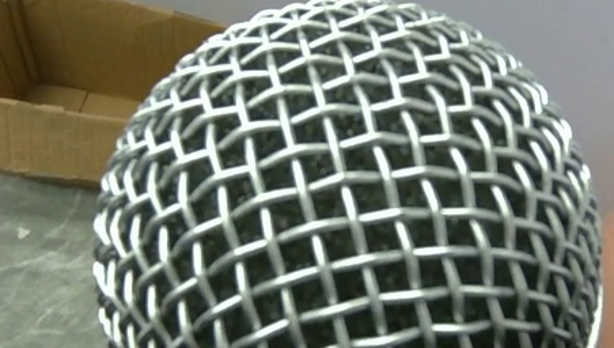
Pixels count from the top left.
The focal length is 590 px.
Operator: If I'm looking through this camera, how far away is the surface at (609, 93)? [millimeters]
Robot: 524
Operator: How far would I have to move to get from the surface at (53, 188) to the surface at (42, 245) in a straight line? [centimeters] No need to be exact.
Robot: 7
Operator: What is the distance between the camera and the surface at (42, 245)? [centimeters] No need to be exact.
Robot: 62
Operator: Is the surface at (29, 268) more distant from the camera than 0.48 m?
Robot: Yes.
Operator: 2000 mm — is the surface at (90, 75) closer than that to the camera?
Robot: Yes.
